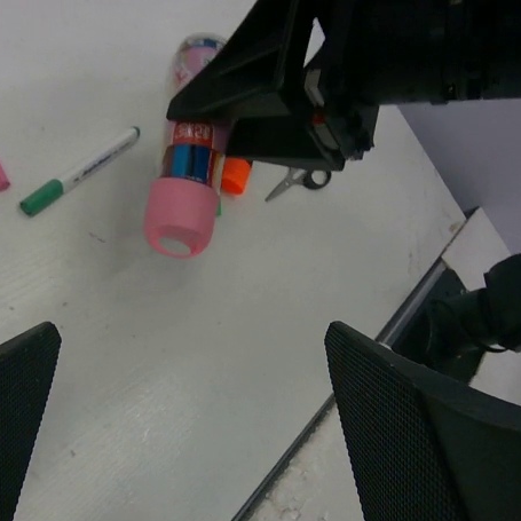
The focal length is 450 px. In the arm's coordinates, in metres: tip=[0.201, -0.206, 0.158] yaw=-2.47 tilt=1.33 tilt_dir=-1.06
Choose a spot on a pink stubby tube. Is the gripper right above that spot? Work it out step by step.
Pink stubby tube: at (184, 195)
Going straight down, the gripper lands at: (51, 411)
Offset right in the image ≈ 0.029 m
Offset up in the image ≈ 0.107 m
Image right, in the arm's axes = (cos(yaw), sin(yaw)) = (cos(-2.47), sin(-2.47)) = (-0.783, -0.622)
Image up, in the arm's axes = (-sin(yaw), cos(yaw)) = (0.622, -0.783)
Move = offset right × image right + offset up × image up = 0.029 × (-0.783, -0.622) + 0.107 × (0.622, -0.783) = (0.044, -0.102) m
Goal = tip + move = (0.201, -0.206) + (0.044, -0.102) = (0.245, -0.308) m
Distance to move = √(0.044² + (-0.102)²) = 0.111 m
Lined up (within 0.02 m)? 0.111 ≥ 0.02, so no
